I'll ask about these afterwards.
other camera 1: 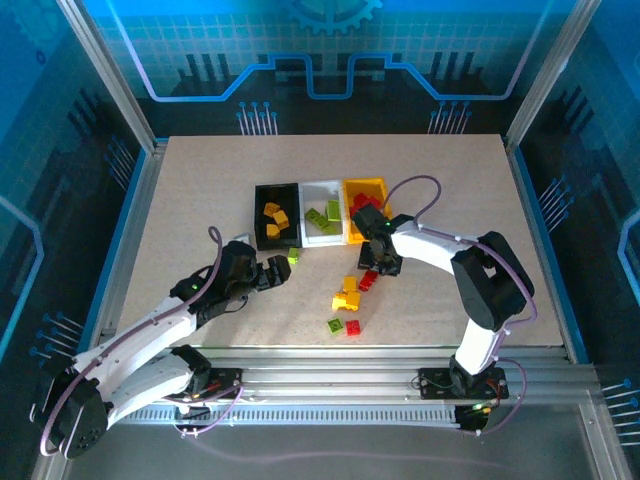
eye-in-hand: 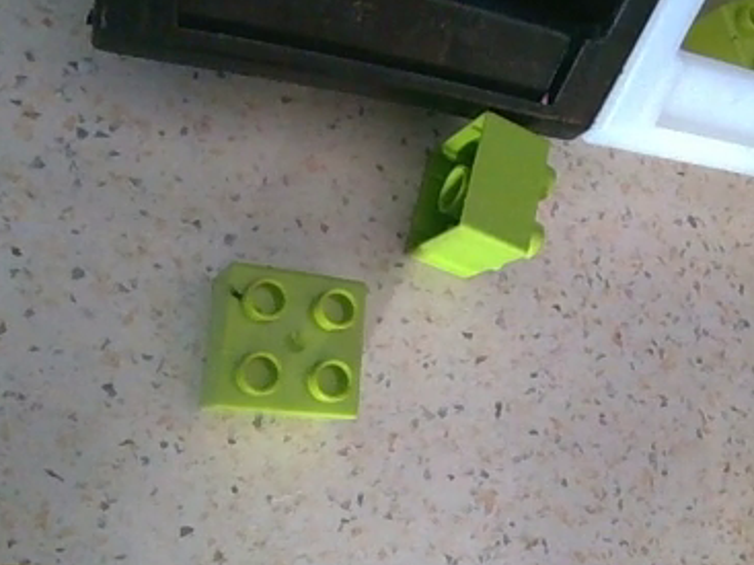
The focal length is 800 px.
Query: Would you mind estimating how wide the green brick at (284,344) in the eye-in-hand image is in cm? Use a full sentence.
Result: Edge to edge, the green brick at (284,344) in the eye-in-hand image spans 3.4 centimetres.
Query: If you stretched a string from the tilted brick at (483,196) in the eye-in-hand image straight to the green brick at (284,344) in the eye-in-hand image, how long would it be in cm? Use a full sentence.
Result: Between the tilted brick at (483,196) in the eye-in-hand image and the green brick at (284,344) in the eye-in-hand image, the distance is 5.8 centimetres.
